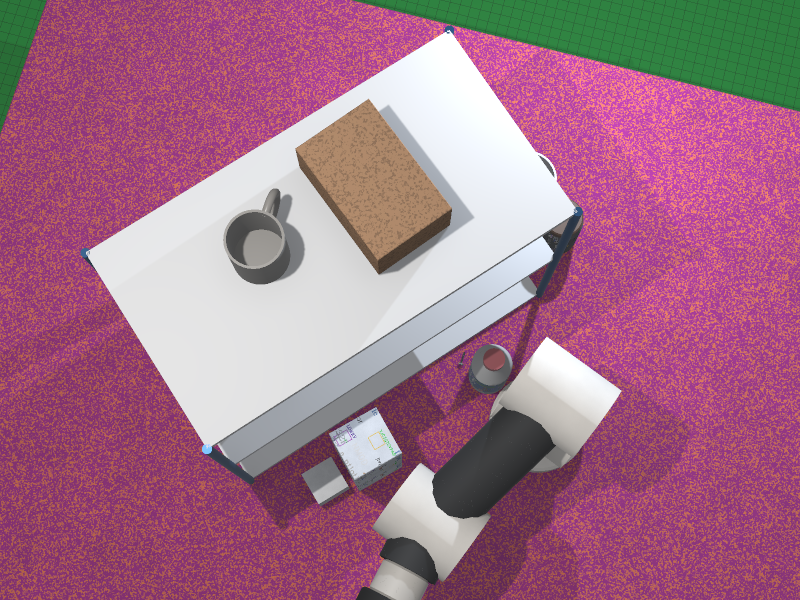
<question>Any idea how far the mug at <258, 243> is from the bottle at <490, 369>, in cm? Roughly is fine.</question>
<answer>approx 43 cm</answer>
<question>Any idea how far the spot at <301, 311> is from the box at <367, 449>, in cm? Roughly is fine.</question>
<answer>approx 28 cm</answer>
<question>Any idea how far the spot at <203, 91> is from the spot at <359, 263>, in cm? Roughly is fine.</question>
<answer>approx 64 cm</answer>
